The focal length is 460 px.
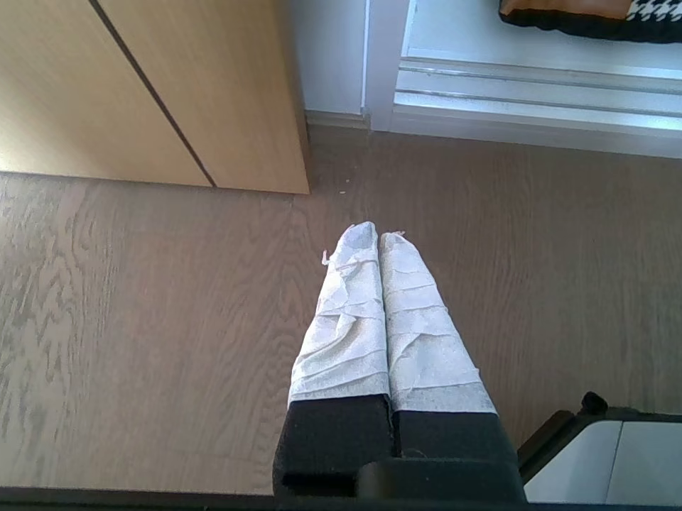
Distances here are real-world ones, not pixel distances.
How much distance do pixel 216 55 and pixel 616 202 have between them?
0.703 meters

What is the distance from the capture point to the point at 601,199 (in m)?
0.812

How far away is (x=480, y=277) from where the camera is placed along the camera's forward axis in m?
0.770

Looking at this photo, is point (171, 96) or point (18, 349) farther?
point (18, 349)

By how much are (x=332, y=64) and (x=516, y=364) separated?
1.747ft

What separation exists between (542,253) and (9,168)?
0.914 meters

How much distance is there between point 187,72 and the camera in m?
0.494

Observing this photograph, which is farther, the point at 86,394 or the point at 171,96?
the point at 86,394

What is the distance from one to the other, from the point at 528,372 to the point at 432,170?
0.371m

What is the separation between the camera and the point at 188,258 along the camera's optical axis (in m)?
0.772

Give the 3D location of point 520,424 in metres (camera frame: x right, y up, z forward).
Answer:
(0.273, -0.257, 0.704)

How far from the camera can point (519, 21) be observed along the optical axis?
744 mm

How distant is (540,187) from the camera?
81.8 centimetres

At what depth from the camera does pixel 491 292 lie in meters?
0.763

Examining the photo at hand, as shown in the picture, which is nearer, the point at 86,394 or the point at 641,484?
the point at 641,484

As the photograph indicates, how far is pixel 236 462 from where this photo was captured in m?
0.682

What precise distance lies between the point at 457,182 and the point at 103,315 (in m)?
0.638

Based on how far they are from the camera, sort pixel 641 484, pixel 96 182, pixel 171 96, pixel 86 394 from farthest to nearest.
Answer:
pixel 96 182 > pixel 86 394 > pixel 171 96 > pixel 641 484

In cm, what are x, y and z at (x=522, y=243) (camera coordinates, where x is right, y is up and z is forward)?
(30.6, 1.9, 78.8)

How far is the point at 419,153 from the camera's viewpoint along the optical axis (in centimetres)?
83.5

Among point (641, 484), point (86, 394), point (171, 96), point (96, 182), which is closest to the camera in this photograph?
point (641, 484)

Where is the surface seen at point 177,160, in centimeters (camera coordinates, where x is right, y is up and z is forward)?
(-24.5, 14.3, 69.2)

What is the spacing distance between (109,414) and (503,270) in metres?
0.669
